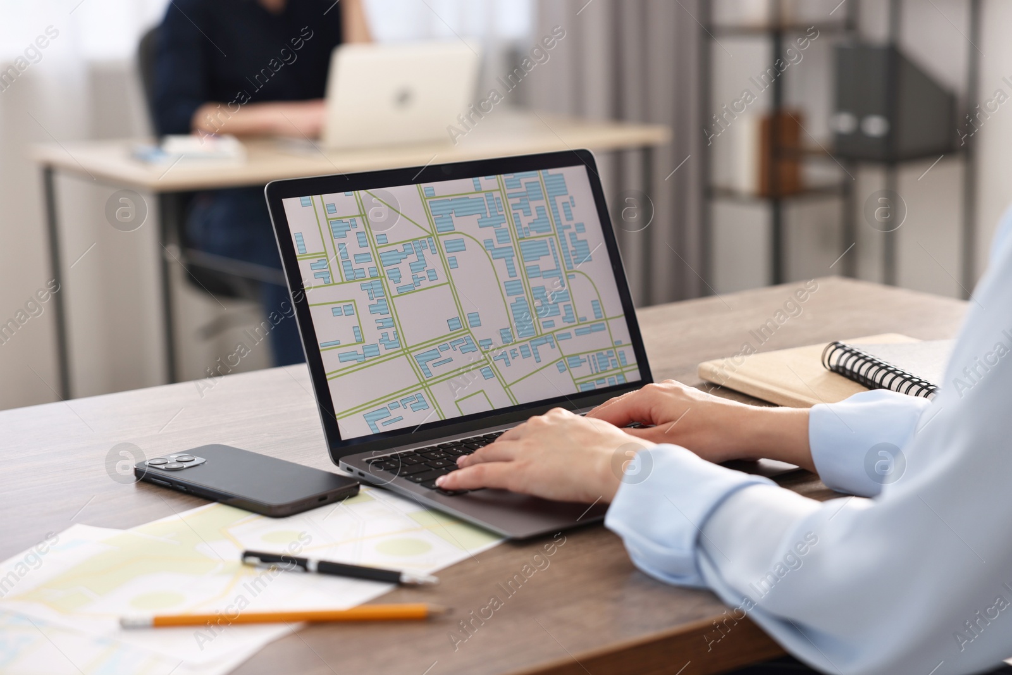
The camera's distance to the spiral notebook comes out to one thousand three hundred twenty-nine millimetres.
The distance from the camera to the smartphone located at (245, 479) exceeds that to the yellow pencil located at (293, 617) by one hundred eighty millimetres.
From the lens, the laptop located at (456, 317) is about one thousand two hundred thirty-five millimetres away.
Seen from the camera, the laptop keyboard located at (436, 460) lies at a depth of one thousand one hundred fifty-five millimetres.
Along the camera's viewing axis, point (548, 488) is one thousand seventy-six millimetres out.
